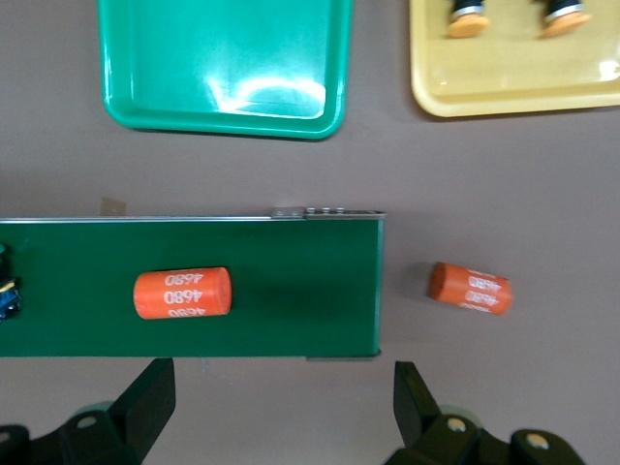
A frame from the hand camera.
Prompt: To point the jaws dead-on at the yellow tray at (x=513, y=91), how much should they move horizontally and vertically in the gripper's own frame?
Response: 0.232 m right and 0.186 m up.

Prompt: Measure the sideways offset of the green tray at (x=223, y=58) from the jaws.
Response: 0.083 m left.

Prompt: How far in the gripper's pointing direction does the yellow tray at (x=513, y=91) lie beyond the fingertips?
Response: 0.261 m.

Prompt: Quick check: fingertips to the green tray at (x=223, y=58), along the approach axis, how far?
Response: 0.264 m.

